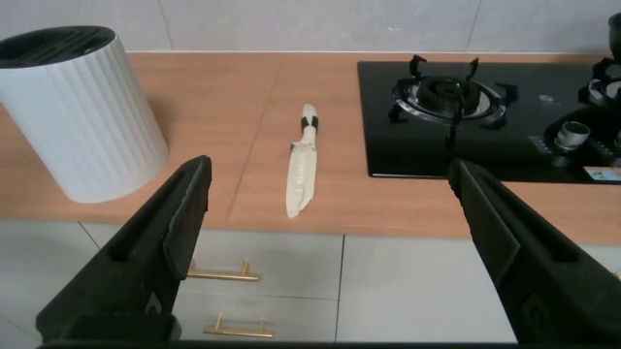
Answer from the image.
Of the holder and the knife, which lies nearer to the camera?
The holder.

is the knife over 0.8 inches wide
Yes.

